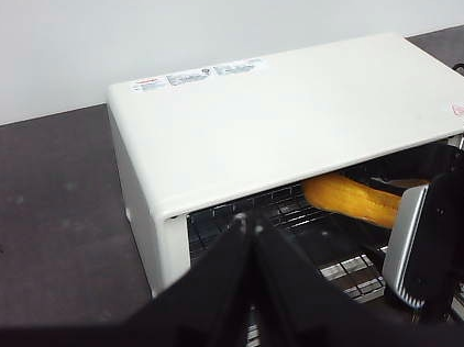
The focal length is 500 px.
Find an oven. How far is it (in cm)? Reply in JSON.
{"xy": [309, 108], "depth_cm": 47.9}
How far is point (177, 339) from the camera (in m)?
0.056
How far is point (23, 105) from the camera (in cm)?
81.4
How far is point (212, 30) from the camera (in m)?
0.882
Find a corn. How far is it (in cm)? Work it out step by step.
Pixel: (358, 198)
Endpoints: (344, 216), (355, 181)
Size in the image = √((355 − 344)² + (216 − 181)²) = 37 px
Physical size ≈ 3.2 cm
Distance from the camera = focal length × physical size ÷ size in the image = 500 × 3.2 ÷ 37 = 43.2 cm
